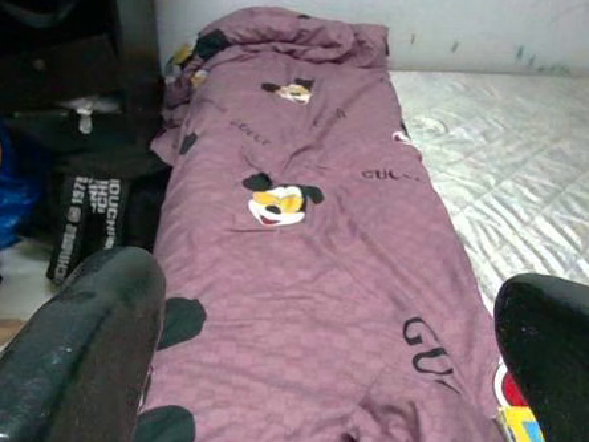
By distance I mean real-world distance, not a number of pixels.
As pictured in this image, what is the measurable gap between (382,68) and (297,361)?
0.990m

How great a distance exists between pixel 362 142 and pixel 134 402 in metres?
0.958

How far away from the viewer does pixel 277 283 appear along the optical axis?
2.204ft

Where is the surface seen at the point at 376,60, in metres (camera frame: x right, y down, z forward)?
(0.202, -0.397, 1.357)

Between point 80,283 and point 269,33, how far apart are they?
1361mm

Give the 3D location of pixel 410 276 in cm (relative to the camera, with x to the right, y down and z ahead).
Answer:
(14.9, 7.2, 68.6)

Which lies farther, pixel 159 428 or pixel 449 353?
pixel 449 353

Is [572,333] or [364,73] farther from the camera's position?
[364,73]

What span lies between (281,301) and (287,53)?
2.919 ft

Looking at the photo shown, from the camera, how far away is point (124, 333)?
0.078 m

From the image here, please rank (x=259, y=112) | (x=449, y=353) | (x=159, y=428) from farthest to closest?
(x=259, y=112) > (x=449, y=353) > (x=159, y=428)

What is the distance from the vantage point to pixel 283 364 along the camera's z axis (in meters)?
0.549

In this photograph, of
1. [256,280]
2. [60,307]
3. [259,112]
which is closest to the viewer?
[60,307]

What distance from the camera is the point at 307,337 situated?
587 mm

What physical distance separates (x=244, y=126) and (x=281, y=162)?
14.8cm

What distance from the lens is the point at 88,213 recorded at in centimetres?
111.4

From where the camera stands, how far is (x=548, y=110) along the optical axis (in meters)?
1.285

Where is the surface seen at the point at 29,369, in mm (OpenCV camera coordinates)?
(-30, 17, 60)

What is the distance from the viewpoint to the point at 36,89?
43.10 inches

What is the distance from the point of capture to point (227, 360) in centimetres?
55.1

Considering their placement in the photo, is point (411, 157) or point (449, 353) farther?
point (411, 157)

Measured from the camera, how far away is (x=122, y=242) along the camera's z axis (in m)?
1.149

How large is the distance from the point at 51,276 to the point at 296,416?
0.856 m
